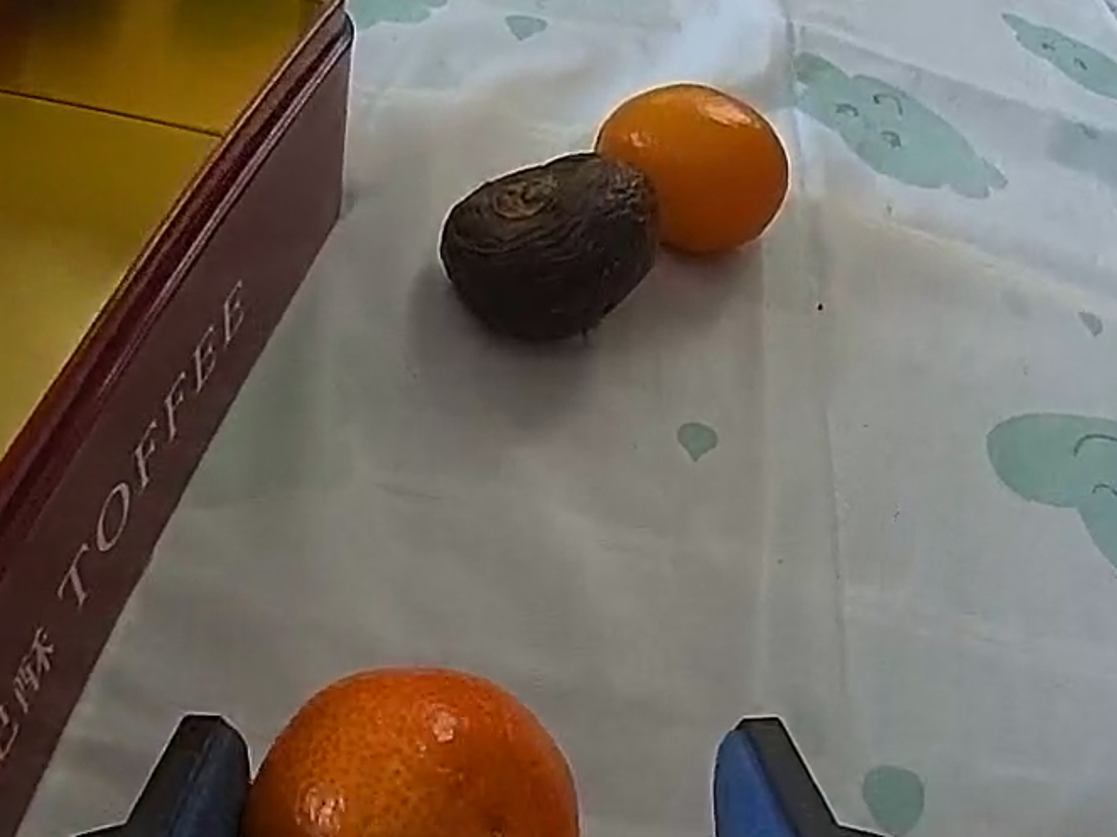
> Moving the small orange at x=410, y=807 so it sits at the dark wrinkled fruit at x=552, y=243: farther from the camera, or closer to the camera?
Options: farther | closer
farther
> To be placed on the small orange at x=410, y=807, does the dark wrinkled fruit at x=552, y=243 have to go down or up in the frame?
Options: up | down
down
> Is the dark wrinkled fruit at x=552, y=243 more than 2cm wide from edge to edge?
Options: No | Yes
Yes
